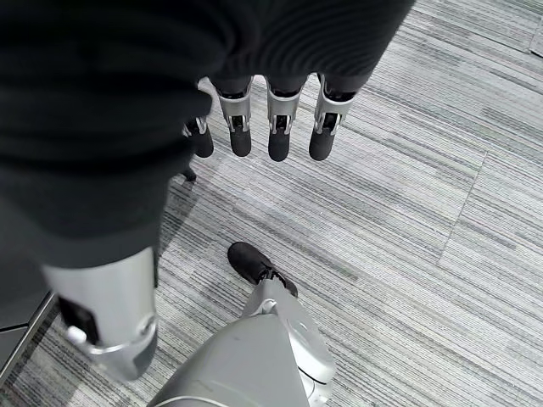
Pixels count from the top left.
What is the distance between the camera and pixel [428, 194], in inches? about 23.8in
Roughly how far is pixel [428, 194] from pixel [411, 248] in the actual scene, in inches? about 5.2in
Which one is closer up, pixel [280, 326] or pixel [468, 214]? pixel [280, 326]
